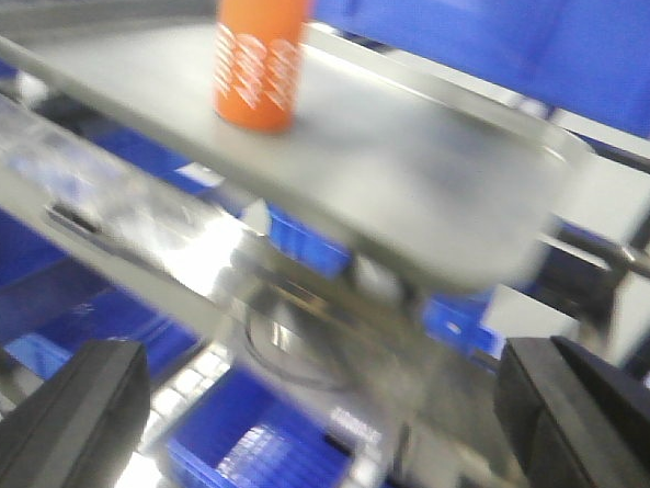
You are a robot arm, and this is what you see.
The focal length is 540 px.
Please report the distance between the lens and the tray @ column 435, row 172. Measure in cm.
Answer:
~33.2 centimetres.
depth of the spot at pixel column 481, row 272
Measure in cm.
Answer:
~25.1 centimetres.
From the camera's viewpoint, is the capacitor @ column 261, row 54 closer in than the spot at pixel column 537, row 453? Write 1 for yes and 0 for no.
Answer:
0
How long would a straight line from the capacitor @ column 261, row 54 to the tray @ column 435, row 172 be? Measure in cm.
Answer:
~12.5 centimetres.
